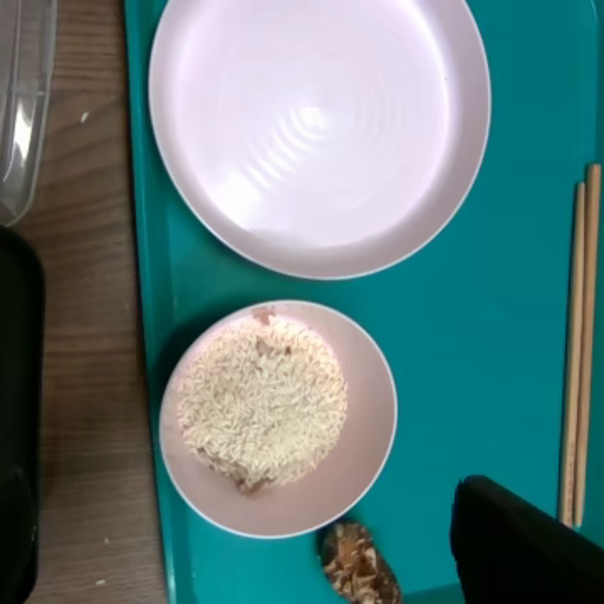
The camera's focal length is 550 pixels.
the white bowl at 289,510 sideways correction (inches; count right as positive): +1.0
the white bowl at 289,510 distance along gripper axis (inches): 5.5
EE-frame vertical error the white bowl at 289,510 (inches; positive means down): +6.0
